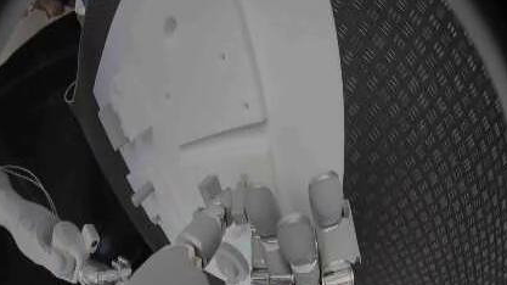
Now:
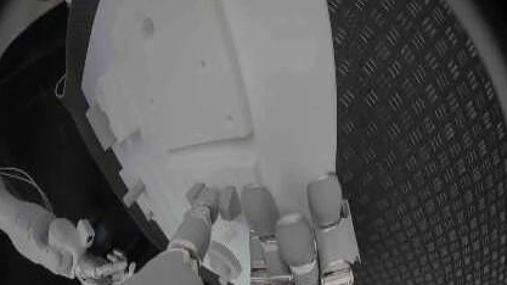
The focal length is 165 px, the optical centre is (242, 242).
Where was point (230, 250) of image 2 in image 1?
[239, 250]
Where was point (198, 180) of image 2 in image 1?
[210, 173]
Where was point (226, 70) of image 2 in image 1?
[244, 61]
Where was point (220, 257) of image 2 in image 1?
[229, 257]
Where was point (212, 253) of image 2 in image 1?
[220, 254]
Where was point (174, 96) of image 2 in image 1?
[191, 89]
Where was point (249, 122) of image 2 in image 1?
[264, 110]
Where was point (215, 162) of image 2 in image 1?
[229, 153]
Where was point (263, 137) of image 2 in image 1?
[276, 125]
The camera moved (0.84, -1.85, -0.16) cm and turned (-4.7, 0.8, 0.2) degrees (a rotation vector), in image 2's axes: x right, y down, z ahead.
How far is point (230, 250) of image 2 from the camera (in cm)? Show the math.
Same point in image 1: (239, 250)
Lens distortion: small
Corrected for the turn = (239, 250) rotated by (4.7, -0.8, -0.2) degrees = (237, 236)
Shift in y = 236 - 250 = -14 px
Pixels from centre = 236 - 242 = -6 px
Depth = (focal length * move down - pixels from centre * move ahead) / shift = (165 * (-1.85) - (-6) * (-0.16)) / (-14) = (-305.25 - 0.96) / (-14) = -306.21 / (-14) = 21.9 cm
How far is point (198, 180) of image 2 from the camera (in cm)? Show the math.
Same point in image 1: (210, 173)
Lens distortion: too large to triangulate
Depth ≈ 14.8 cm
